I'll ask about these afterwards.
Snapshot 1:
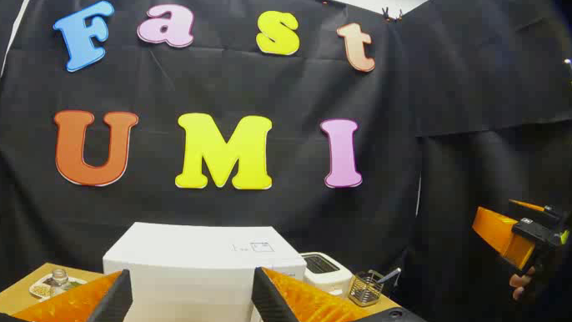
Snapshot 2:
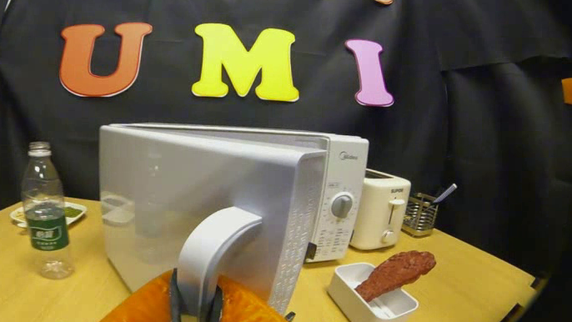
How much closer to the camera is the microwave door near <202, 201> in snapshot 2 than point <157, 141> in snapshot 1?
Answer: 674 millimeters
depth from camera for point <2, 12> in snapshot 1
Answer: 392 millimeters
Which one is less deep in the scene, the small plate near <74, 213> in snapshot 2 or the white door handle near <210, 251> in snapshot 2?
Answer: The white door handle
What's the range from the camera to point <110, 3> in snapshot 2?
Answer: 600 millimeters
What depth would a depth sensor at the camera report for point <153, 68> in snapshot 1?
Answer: 823 millimeters
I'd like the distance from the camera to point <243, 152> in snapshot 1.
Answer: 929 millimeters
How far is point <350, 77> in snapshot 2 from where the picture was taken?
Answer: 882 millimeters
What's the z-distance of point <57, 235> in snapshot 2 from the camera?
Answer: 233 millimeters
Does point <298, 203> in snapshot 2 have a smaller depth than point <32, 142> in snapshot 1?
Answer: Yes
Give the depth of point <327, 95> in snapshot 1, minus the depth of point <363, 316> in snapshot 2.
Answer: 780 millimeters
